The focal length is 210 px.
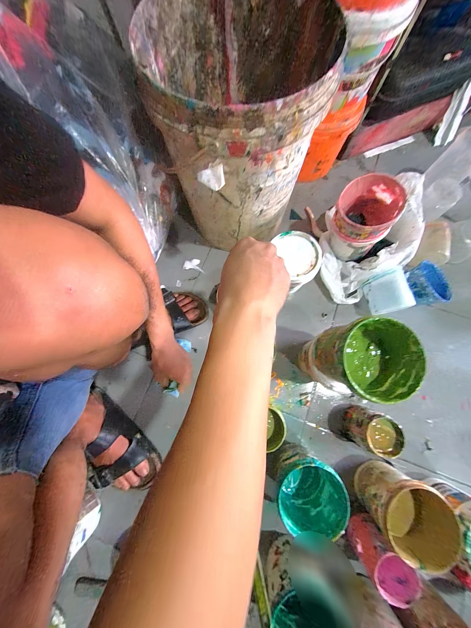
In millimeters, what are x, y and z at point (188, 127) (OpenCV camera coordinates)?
(-65, -254, 282)

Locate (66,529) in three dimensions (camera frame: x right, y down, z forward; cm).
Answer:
(-16.6, 21.1, 20.2)

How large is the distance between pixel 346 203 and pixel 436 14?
1.587ft

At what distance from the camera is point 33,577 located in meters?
0.164

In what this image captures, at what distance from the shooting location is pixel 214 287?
598 millimetres

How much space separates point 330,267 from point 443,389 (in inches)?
16.01

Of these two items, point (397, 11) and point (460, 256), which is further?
point (460, 256)

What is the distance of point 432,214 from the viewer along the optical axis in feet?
1.869

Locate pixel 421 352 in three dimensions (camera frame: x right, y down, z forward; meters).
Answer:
(0.279, 0.058, 0.309)

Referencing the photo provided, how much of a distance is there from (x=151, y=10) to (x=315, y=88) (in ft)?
0.953

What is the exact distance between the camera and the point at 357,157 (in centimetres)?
68.9

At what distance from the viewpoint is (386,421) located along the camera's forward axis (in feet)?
1.397

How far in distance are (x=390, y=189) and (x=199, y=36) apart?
1.548 ft

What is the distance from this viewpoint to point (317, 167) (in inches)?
23.93

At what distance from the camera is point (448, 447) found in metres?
0.476

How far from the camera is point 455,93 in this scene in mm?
603

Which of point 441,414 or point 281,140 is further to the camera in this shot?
point 441,414

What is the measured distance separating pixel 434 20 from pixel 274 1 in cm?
50.6

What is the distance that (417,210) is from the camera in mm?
520

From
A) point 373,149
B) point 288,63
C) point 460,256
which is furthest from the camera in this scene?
point 373,149

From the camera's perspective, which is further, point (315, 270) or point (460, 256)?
point (460, 256)

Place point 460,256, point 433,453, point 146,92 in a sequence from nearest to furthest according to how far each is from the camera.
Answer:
point 146,92
point 433,453
point 460,256

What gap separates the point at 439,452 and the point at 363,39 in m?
0.847
